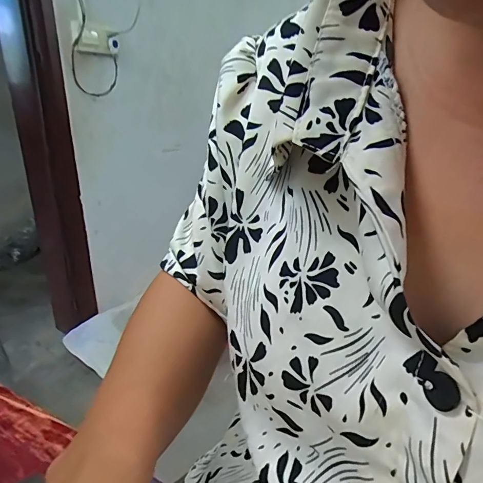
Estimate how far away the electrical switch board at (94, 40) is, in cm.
128.7
